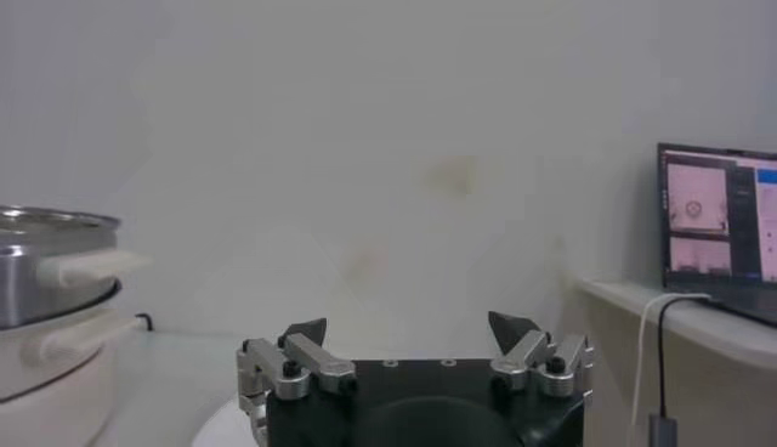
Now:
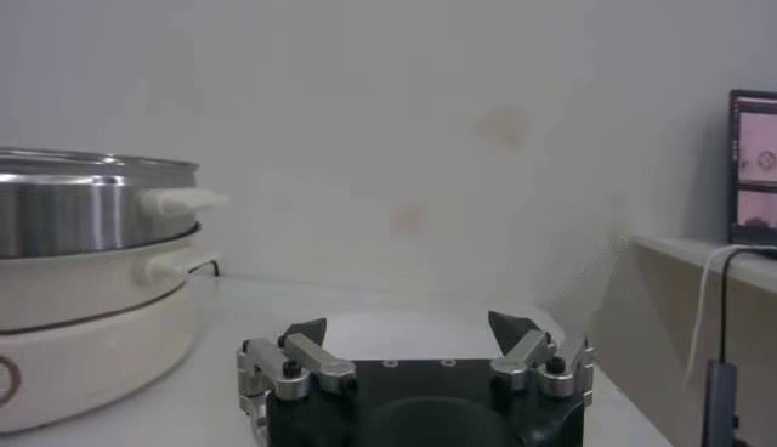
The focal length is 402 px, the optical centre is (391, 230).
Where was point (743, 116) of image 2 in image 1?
[670, 167]
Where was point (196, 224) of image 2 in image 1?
[115, 284]
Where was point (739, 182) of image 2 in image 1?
[671, 230]
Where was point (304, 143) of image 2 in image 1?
[248, 190]
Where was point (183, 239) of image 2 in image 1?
[98, 306]
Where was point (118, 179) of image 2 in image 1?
[15, 248]
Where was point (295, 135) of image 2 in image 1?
[239, 181]
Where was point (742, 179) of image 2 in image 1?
[673, 226]
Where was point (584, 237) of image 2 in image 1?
[531, 283]
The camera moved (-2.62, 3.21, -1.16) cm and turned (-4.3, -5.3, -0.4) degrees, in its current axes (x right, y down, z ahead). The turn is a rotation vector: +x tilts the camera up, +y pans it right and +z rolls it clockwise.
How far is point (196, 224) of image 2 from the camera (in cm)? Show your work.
Same point in image 1: (115, 284)
Lens distortion: small
Corrected for the turn = (115, 284) rotated by (4.3, 5.3, 0.4) degrees = (168, 250)
Shift in x = 168 − 196 = -28 px
Pixels from centre = 168 − 391 = -223 px
Depth = (focal length × move right − pixels from centre × move ahead) ÷ shift = (402 × (-2.62) − (-223) × (-1.16)) ÷ (-28) = (-1053.24 − 258.68) ÷ (-28) = -1311.92 ÷ (-28) = 46.9 cm
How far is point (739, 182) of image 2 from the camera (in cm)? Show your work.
Same point in image 1: (671, 230)
Lens distortion: small
Corrected for the turn = (671, 230) rotated by (4.3, 5.3, 0.4) degrees = (731, 201)
Shift in y = 201 − 182 = 19 px
Pixels from centre = 201 − 230 = -29 px
Depth = (focal length × move down − pixels from centre × move ahead) ÷ shift = (402 × 3.21 − (-29) × (-1.16)) ÷ 19 = (1290.42 − 33.64) ÷ 19 = 1256.78 ÷ 19 = 66.1 cm
